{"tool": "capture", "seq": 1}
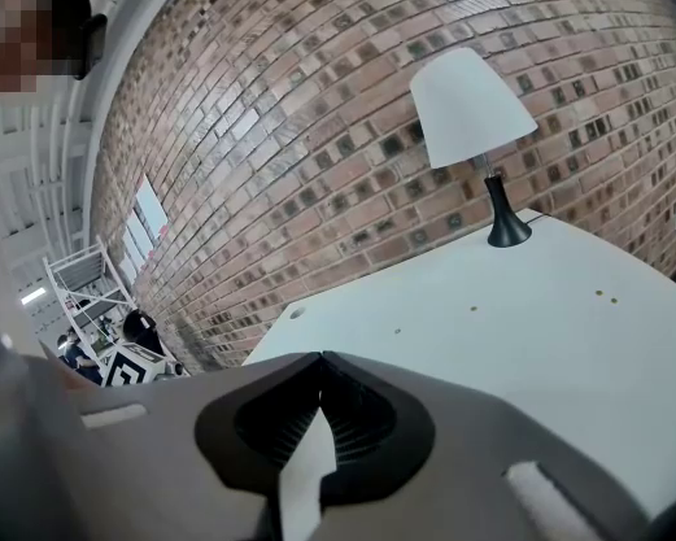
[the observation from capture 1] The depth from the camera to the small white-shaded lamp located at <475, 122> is 217 mm.
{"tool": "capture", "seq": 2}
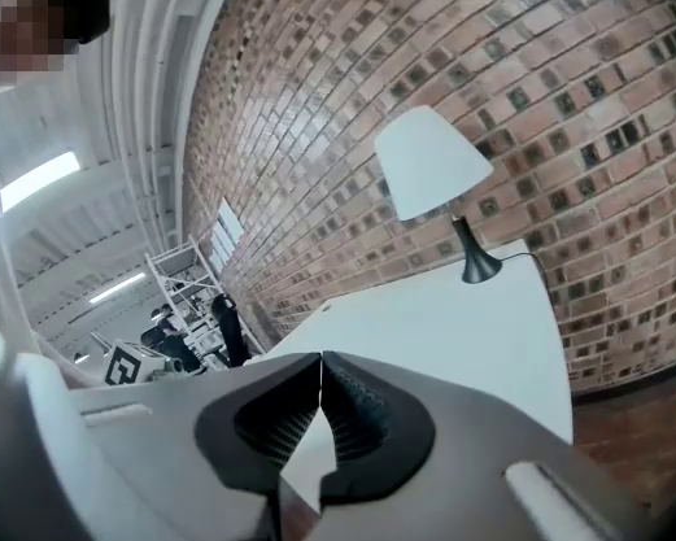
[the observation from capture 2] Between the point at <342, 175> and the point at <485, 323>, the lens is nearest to the point at <485, 323>.
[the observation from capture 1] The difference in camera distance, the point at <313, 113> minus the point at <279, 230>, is -182 mm.
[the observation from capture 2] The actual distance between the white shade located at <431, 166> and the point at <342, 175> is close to 373 mm.
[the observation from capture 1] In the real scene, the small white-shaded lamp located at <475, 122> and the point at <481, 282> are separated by 258 mm, point to point.
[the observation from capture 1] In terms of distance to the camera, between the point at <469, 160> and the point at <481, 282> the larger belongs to the point at <469, 160>.
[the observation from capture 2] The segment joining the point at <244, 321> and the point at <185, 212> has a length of 1586 mm.
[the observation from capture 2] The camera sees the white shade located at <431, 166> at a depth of 289 mm.
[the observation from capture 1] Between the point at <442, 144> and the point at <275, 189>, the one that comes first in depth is the point at <442, 144>.
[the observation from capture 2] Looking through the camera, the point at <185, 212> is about 1964 mm away.
